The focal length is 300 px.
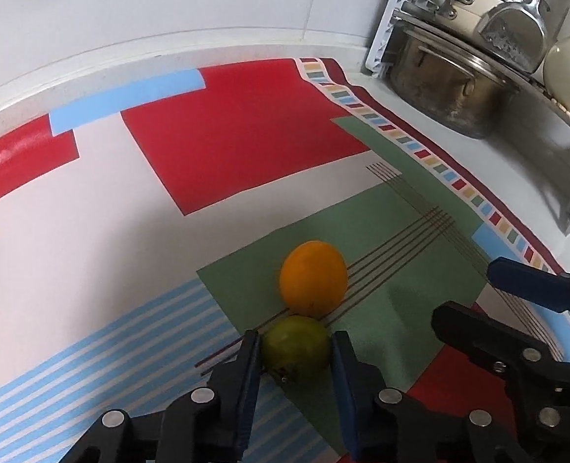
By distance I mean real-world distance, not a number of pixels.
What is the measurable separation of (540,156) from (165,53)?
1.968 ft

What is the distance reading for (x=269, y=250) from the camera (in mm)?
160

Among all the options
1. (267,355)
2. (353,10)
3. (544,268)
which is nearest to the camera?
(267,355)

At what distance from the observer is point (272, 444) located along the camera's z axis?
0.096 m

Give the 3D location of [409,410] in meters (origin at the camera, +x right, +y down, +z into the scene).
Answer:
(0.032, 0.046, 0.063)

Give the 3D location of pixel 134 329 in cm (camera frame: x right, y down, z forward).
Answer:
(-6.8, 4.2, 11.7)

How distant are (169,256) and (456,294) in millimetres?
169

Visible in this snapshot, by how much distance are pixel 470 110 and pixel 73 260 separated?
0.454 metres

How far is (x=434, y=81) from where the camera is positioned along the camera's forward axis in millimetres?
332

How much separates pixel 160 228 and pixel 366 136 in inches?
8.05

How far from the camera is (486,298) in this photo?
6.59 inches

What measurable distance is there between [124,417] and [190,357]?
0.182ft

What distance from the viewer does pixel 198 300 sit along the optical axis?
5.25 inches

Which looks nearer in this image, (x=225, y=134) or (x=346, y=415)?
(x=346, y=415)

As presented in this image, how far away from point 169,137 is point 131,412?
18.9 centimetres

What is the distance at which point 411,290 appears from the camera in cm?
16.0

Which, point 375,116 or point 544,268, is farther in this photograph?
point 375,116

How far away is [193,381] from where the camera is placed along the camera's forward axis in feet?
0.354

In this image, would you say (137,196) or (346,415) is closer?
(346,415)

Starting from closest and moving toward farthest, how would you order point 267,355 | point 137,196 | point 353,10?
point 267,355 < point 137,196 < point 353,10

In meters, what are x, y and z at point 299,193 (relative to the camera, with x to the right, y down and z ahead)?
(0.009, -0.024, 0.195)

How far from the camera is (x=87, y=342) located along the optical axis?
10.7cm

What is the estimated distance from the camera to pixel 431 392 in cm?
11.9
